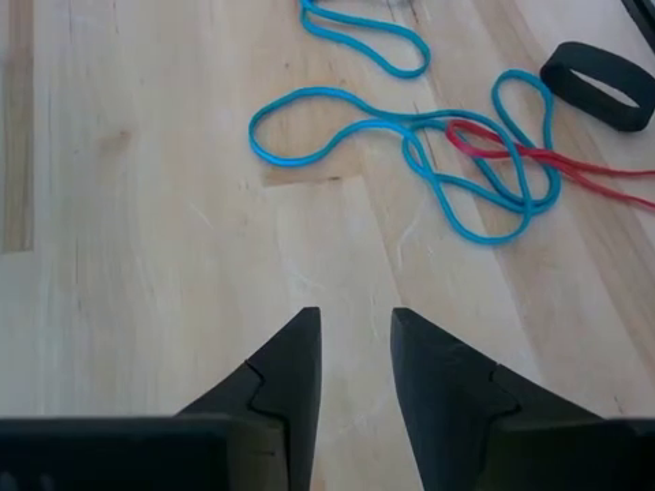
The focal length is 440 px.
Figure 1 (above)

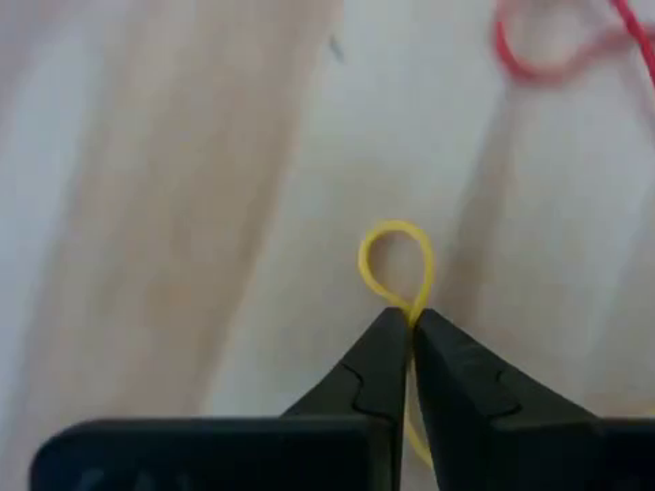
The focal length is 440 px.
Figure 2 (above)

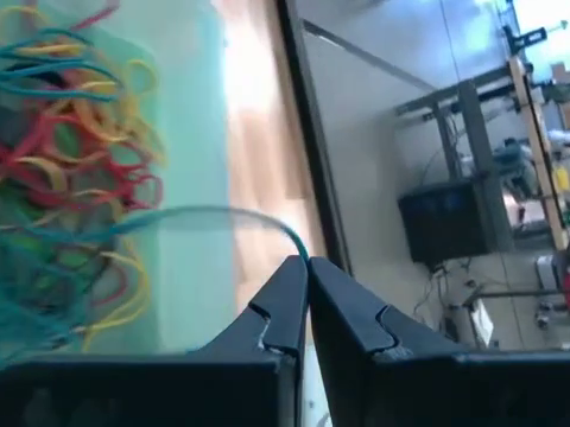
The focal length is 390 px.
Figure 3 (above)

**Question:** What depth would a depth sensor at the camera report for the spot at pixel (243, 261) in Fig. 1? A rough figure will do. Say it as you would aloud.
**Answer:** seventeen centimetres

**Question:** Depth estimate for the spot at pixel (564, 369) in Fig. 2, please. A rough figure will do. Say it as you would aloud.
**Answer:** eleven centimetres

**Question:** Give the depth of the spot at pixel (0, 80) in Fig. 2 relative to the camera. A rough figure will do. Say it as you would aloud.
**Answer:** ten centimetres

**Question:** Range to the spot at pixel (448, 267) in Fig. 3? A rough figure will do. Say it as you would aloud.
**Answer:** two hundred ninety-four centimetres

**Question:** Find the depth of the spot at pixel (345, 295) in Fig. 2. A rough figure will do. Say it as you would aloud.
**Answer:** ten centimetres

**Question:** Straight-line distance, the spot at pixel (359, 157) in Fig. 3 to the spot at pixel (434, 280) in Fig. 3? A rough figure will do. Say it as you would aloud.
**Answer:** one hundred eleven centimetres

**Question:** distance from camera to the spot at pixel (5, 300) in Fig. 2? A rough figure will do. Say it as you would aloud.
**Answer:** ten centimetres

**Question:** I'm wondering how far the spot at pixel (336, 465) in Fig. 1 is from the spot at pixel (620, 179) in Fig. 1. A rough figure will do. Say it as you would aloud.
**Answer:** eighteen centimetres

